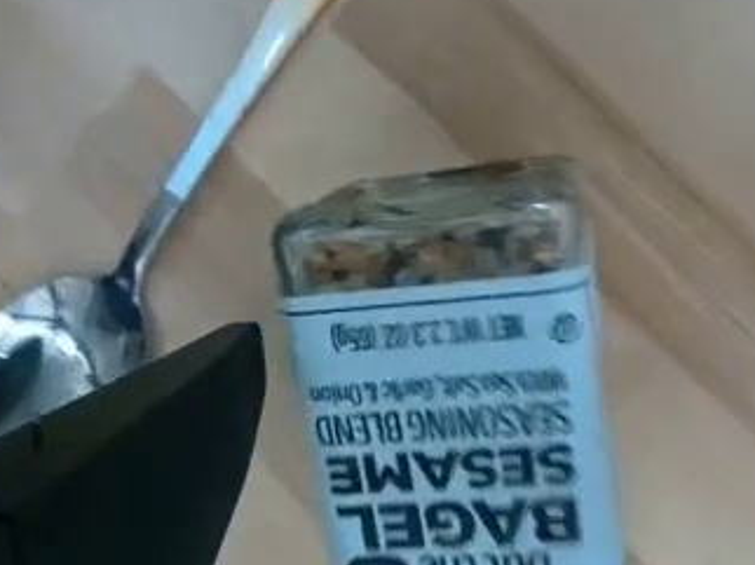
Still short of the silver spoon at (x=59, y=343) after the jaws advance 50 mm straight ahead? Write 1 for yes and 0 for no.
0
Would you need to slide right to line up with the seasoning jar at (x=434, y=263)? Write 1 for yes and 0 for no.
0
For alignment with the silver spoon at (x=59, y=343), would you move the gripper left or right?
Going by the photo, left.
